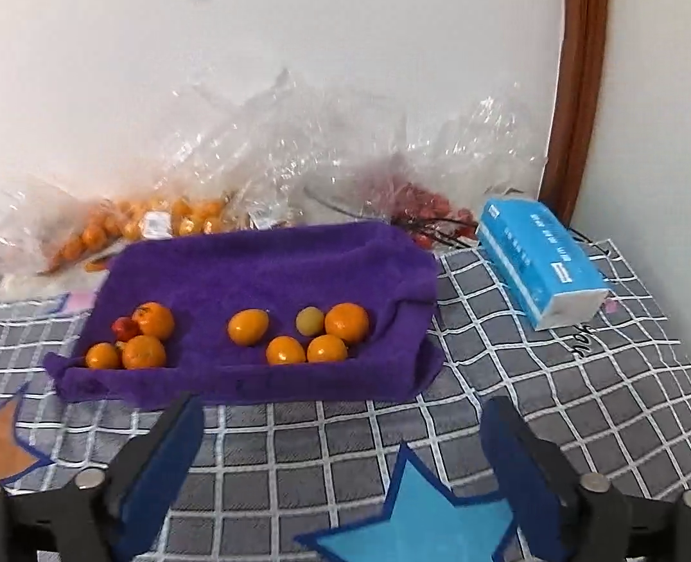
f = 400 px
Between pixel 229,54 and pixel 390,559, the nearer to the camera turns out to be pixel 390,559.
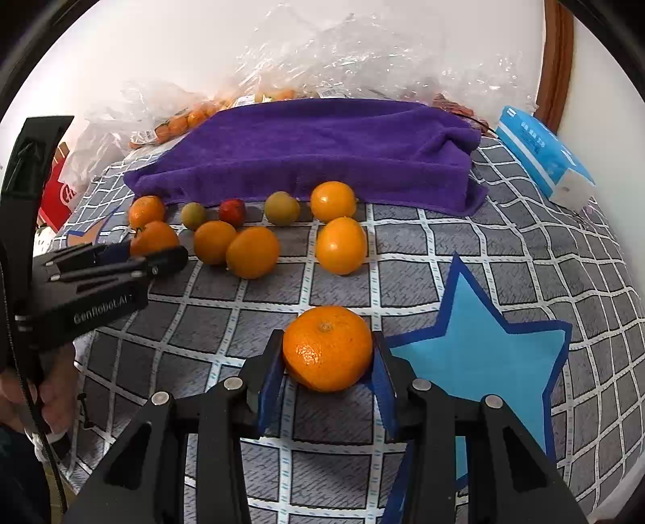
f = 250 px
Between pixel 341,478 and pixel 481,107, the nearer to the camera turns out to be pixel 341,478.
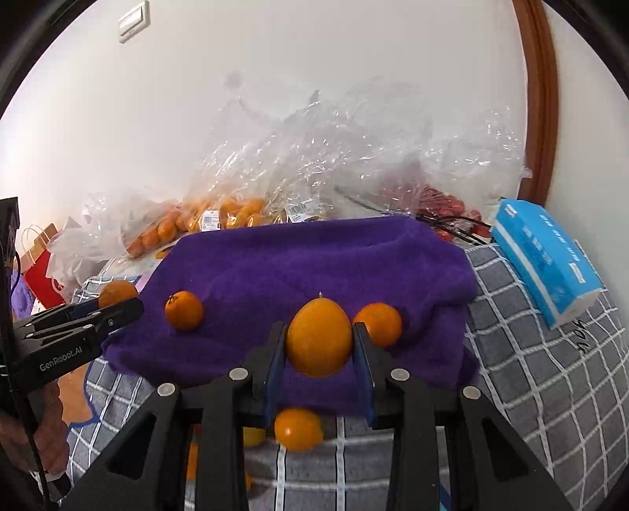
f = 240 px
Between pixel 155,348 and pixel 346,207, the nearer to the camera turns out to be pixel 155,348.
